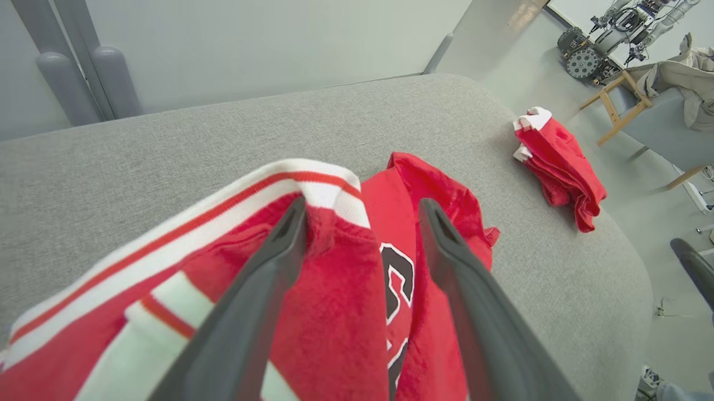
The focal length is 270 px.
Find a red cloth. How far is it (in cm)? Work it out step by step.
Position in the image: (559, 165)
Edge pixels: (527, 115), (592, 219)
Size in the image = √((592 − 527)² + (219 − 115)²) = 123 px
Actual size ≈ 17.1 cm
Distance from the camera = focal length × actual size / size in the image = 270 × 17.1 / 123 = 37.5 cm
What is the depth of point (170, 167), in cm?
21.2
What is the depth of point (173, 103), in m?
0.548
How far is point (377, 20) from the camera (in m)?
0.680
